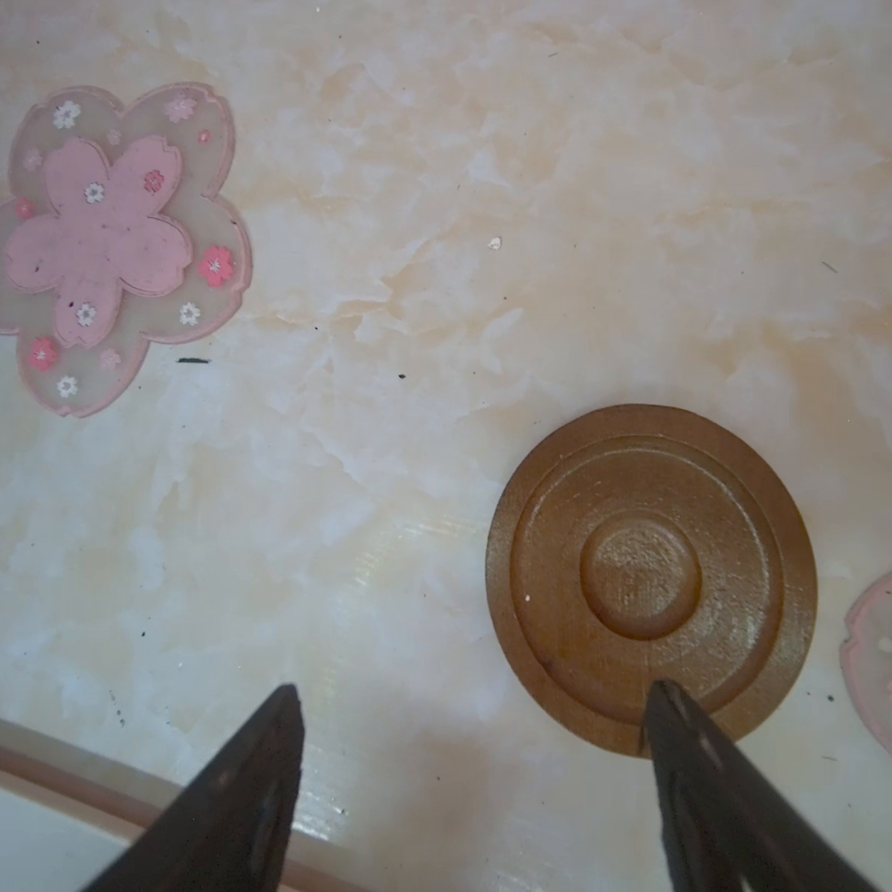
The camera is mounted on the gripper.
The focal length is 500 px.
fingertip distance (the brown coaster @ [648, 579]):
10.0 centimeters
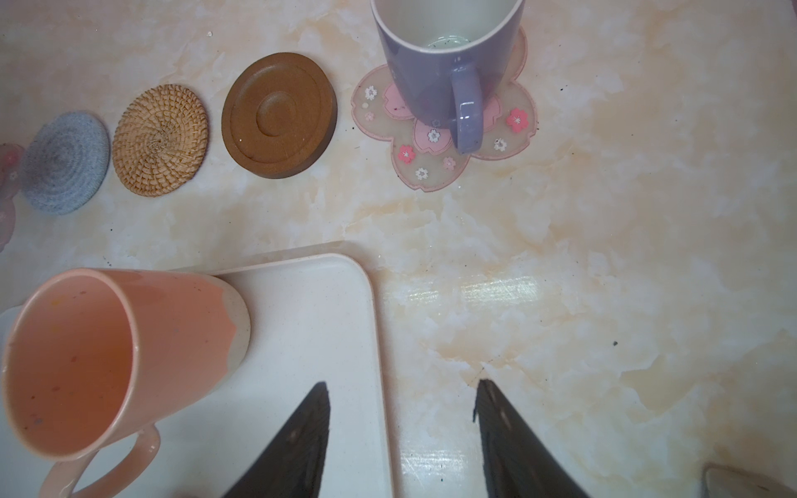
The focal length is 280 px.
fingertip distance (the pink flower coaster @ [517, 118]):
21.2 centimeters
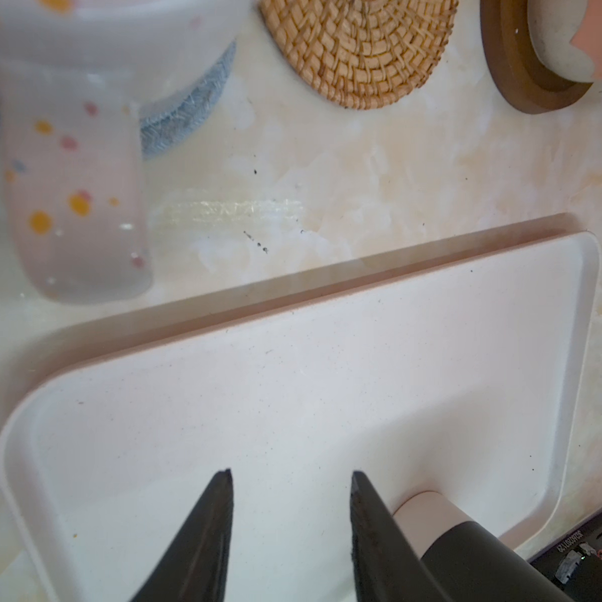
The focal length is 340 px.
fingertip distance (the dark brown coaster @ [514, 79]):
22.1 centimeters
